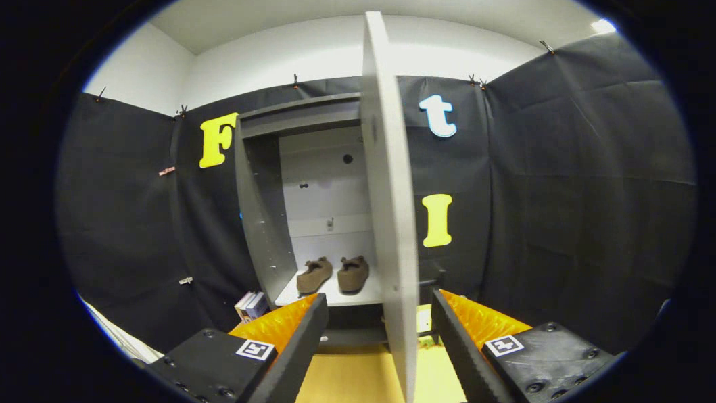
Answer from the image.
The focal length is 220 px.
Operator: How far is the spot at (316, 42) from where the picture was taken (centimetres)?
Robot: 90.7 cm
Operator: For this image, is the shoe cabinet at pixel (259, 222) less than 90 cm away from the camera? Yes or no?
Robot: yes
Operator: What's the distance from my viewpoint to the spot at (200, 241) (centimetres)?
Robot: 90.8 cm
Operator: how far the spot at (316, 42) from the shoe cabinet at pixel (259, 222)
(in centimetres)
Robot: 111.7 cm
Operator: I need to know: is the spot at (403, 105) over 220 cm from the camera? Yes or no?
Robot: no
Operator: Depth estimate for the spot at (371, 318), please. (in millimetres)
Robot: 712 mm
